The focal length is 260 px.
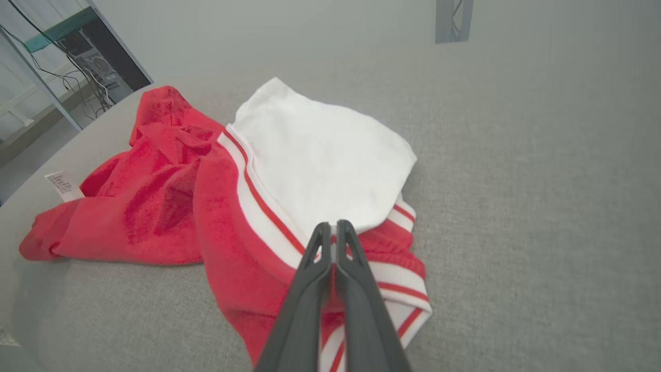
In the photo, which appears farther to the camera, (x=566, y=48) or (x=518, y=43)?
(x=518, y=43)

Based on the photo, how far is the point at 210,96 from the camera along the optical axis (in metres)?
0.380

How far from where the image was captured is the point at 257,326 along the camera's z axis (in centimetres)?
13.2

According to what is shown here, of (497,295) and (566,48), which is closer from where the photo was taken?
(497,295)

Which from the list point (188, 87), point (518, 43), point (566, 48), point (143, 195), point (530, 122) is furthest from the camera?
point (188, 87)

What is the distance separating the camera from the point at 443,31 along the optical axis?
55.4 centimetres

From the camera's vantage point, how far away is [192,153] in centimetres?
23.1

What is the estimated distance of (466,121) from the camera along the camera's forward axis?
206 millimetres

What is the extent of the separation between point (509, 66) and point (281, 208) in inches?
10.70

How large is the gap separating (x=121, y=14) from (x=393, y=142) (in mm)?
1057

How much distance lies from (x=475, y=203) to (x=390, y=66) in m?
0.220

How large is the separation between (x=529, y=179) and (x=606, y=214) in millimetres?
43

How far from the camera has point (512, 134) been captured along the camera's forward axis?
0.185 metres

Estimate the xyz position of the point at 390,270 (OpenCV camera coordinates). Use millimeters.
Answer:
(29, 30, 122)

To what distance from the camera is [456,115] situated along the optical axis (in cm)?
21.2

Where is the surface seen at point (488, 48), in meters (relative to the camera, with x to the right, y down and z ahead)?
(0.179, -0.178, 0.280)

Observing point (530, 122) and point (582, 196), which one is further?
point (530, 122)

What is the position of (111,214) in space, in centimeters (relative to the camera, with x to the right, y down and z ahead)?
(-18.6, 0.6, 21.3)

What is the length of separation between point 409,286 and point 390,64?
282mm

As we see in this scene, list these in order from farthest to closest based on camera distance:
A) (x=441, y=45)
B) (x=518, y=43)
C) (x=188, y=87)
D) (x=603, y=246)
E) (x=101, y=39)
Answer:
(x=101, y=39) → (x=188, y=87) → (x=441, y=45) → (x=518, y=43) → (x=603, y=246)

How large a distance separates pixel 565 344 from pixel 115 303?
0.296 metres

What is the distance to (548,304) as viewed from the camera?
121mm

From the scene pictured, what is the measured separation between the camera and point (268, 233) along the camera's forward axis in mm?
126
